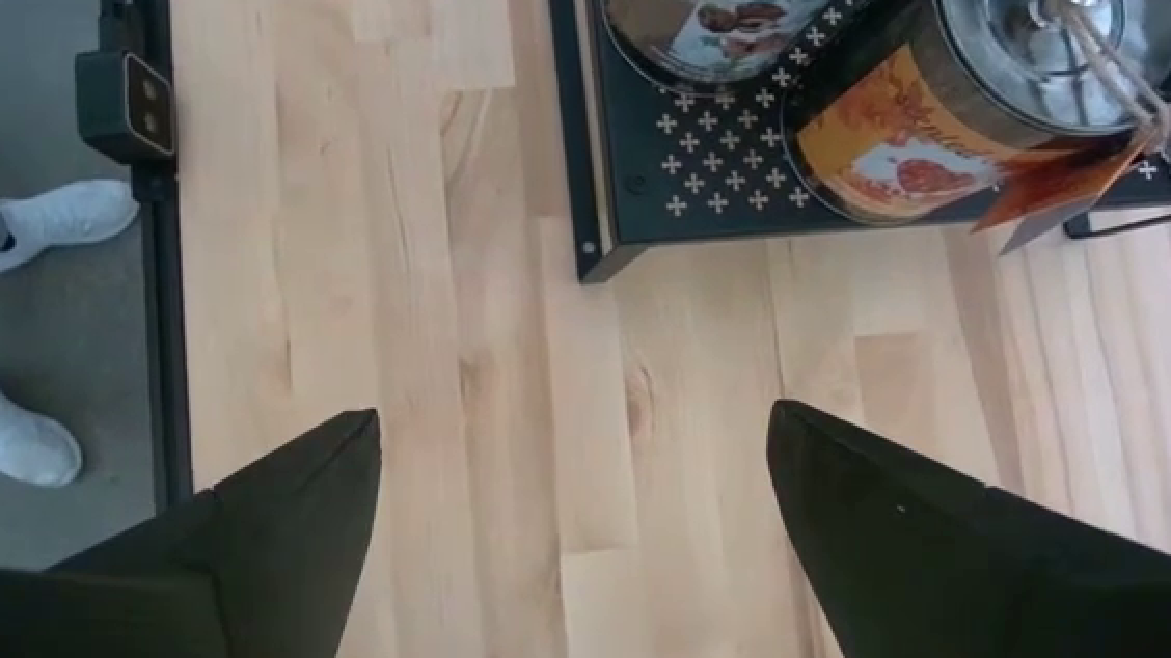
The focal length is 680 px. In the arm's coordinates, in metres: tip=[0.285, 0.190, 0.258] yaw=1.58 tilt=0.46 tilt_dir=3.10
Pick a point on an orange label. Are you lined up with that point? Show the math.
Orange label: pixel (893, 154)
Where the gripper would land: (525, 394)
Error right in the image ~ 0.109 m
Error up in the image ~ 0.078 m
Image right, in the arm's axes = (cos(yaw), sin(yaw)) = (cos(1.58), sin(1.58)) = (-0.009, 1.000)
Image up, in the arm's axes = (-sin(yaw), cos(yaw)) = (-1.000, -0.009)
Move = error right * image right + error up * image up = 0.109 * (-0.009, 1.000) + 0.078 * (-1.000, -0.009) = (-0.079, 0.108) m
Target = tip + move = (0.285, 0.190) + (-0.079, 0.108) = (0.206, 0.298) m
Distance to move = sqrt((-0.079)**2 + 0.108**2) = 0.134 m
Lined up (within 0.02 m)? 0.134 >= 0.02, so no
